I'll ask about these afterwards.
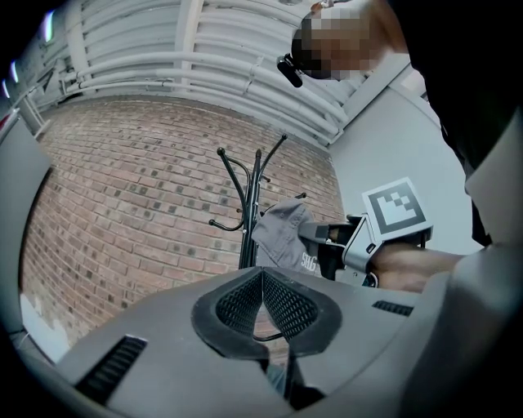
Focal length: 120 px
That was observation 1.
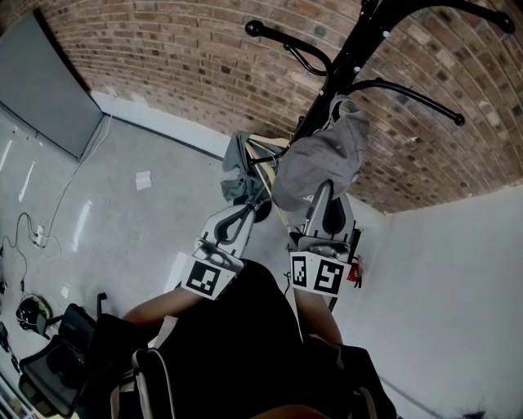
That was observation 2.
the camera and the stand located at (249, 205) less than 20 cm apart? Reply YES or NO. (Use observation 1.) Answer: NO.
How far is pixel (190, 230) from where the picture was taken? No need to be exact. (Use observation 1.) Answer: Roughly 55 cm.
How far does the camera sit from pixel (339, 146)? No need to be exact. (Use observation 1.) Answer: Roughly 129 cm.
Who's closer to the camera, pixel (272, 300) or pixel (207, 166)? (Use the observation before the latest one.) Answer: Pixel (272, 300).
